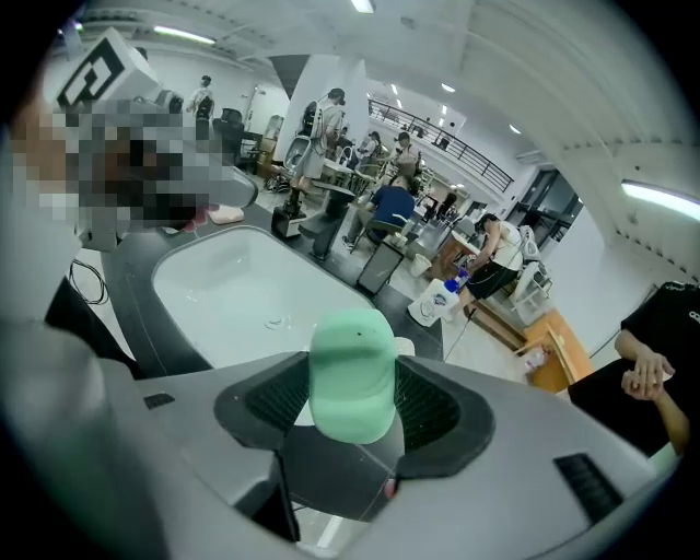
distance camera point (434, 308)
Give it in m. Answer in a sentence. Its depth is about 0.36 m.
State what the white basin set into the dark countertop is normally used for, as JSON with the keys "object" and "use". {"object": "sink basin", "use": "washing hands or items with water"}
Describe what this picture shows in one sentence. A fisheye view from a gripper shows it working at a dark countertop with a basin, while several people stand, sit and work in a large bright room behind.
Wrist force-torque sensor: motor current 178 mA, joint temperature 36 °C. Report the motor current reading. 178 mA
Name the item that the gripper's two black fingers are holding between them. A light green rounded object
